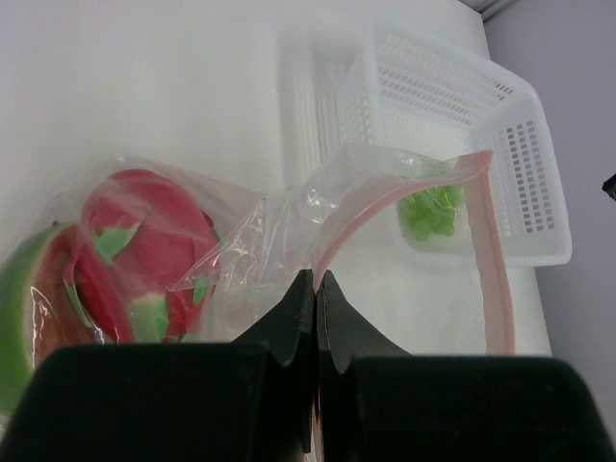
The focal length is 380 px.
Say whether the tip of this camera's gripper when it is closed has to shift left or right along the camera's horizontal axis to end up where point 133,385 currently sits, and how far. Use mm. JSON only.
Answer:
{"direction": "left", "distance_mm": 16}

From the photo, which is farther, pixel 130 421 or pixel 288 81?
pixel 288 81

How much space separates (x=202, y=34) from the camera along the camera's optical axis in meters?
0.378

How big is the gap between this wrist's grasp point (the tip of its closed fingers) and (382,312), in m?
0.303

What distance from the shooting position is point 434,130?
22.00 inches

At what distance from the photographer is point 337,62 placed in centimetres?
47.9

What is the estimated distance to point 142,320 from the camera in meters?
0.225

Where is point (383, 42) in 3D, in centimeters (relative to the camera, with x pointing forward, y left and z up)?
(40.7, -7.7, 20.6)

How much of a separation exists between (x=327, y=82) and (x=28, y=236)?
0.351 m

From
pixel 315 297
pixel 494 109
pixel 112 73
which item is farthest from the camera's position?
pixel 494 109

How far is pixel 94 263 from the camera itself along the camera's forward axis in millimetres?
223

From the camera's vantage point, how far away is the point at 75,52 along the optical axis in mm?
307

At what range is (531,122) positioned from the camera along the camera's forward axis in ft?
1.795

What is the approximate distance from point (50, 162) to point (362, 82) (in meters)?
0.289

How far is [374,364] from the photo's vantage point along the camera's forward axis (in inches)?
1.30

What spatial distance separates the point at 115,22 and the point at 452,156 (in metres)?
0.463

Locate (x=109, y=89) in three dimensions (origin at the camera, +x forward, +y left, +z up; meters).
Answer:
(0.316, 0.173, 0.121)

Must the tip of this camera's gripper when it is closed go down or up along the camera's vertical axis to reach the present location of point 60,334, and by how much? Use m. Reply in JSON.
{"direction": "down", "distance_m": 0.041}

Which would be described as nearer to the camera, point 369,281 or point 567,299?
point 369,281

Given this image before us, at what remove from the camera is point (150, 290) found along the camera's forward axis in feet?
0.756

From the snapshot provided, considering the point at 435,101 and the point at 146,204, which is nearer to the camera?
the point at 146,204

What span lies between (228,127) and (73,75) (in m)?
0.133

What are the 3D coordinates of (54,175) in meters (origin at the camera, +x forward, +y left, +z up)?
(0.281, 0.195, 0.042)

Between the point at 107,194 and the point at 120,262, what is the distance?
0.049m

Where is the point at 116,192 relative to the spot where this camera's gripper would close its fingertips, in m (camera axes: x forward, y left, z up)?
(0.097, 0.130, 0.045)

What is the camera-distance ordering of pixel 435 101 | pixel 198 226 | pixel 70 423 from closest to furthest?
pixel 70 423 < pixel 198 226 < pixel 435 101

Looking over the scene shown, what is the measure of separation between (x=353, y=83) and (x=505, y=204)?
324 mm
